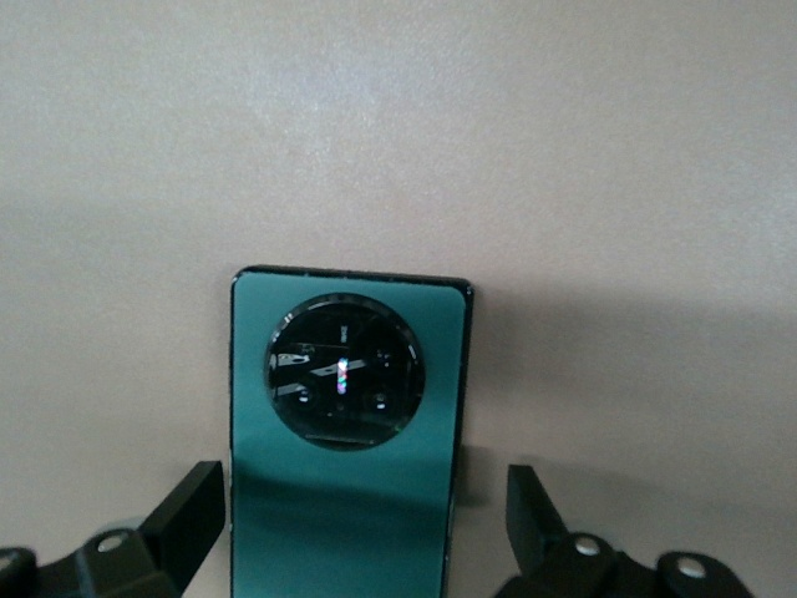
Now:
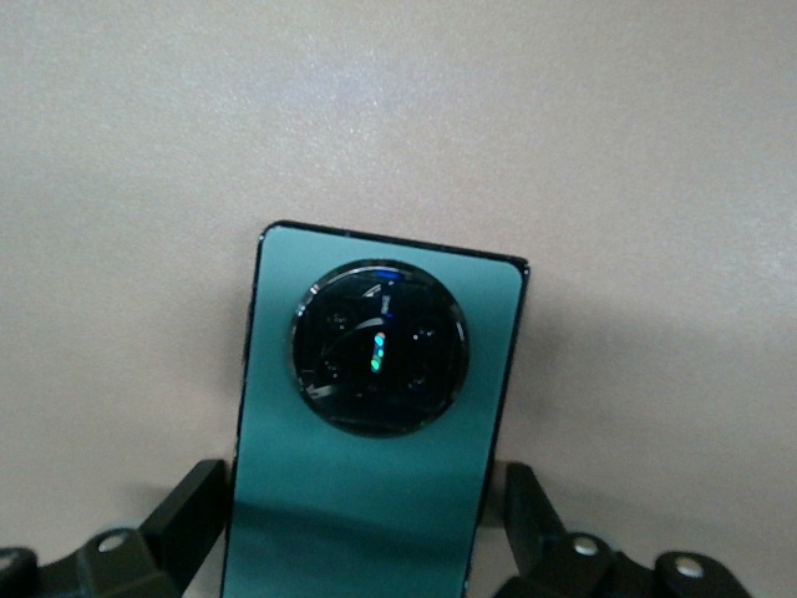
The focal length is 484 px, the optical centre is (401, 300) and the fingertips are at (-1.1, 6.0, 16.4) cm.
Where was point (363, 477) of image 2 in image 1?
[341, 480]
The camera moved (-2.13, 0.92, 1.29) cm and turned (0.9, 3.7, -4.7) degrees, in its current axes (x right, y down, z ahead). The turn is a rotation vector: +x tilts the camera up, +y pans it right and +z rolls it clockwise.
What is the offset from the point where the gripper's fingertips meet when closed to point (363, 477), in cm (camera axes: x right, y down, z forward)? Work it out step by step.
In image 1: (341, 480)
Lens distortion: small
Without the rotation = (341, 480) rotated by (-0.9, -3.7, 4.7) degrees = (293, 484)
Parallax in x = 293 − 363 = -70 px
Pixels from centre = 293 − 401 = -108 px
Depth = (focal length × move right − pixels from centre × move ahead) / parallax = (484 × (-2.13) − (-108) × 1.29) / (-70) = (-1030.92 − (-139.32)) / (-70) = -891.6 / (-70) = 12.7 cm
Right of the camera = (x − centre x) × depth / focal length = (363 − 401) × 12.7 / 484 = -1.0 cm
Down from the camera = (y − centre y) × depth / focal length = (477 − 300) × 12.7 / 484 = 4.6 cm
From the fingertips = (right, down, depth) − fingertips = (-1.0, 4.6, 12.7) − (-1.1, 6.0, 16.4) = (0.1, -1.4, -3.7) cm
Between the fingers? maybe
